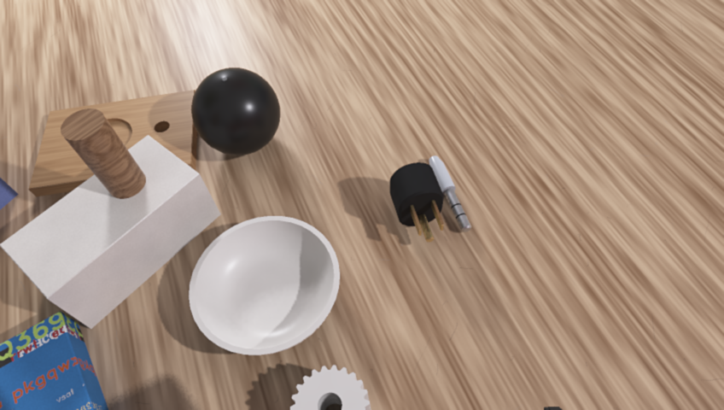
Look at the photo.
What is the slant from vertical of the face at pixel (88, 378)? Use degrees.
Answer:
0
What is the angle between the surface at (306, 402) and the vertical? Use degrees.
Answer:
90
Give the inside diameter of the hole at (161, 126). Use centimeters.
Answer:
1.1
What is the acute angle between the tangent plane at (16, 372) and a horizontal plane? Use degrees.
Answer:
0
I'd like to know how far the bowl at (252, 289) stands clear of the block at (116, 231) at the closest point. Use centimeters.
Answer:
2.6
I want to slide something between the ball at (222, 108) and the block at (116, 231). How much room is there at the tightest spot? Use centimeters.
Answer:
2.5
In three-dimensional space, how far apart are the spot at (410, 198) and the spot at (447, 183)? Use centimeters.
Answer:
4.4
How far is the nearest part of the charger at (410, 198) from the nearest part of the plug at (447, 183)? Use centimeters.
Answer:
0.7
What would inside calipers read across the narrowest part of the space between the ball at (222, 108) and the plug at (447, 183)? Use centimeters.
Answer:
10.2
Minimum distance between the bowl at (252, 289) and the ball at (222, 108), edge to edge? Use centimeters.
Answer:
5.3
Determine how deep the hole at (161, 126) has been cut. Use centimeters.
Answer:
0.8
